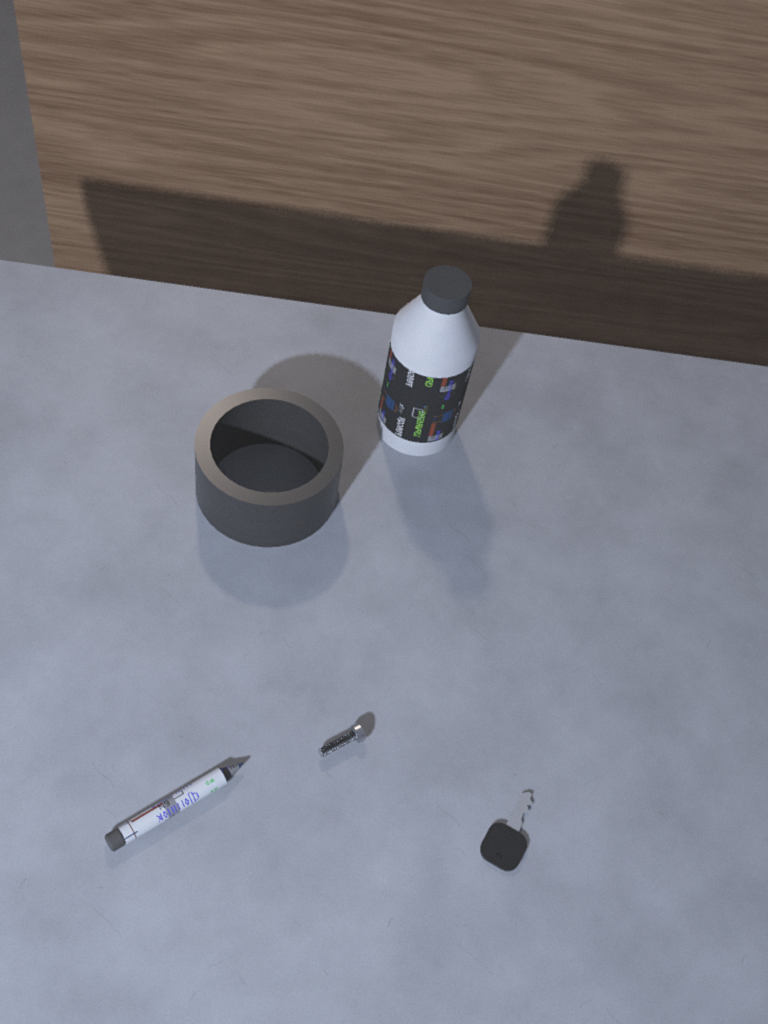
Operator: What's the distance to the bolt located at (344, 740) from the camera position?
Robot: 653 mm
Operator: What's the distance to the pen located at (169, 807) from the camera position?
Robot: 616 mm
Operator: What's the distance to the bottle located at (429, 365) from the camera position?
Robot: 712 mm
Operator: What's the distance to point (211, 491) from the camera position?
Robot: 704 mm
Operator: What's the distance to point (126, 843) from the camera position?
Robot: 608 mm
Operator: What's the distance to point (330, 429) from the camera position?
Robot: 731 mm
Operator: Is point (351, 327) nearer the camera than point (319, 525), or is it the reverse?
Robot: Point (319, 525)
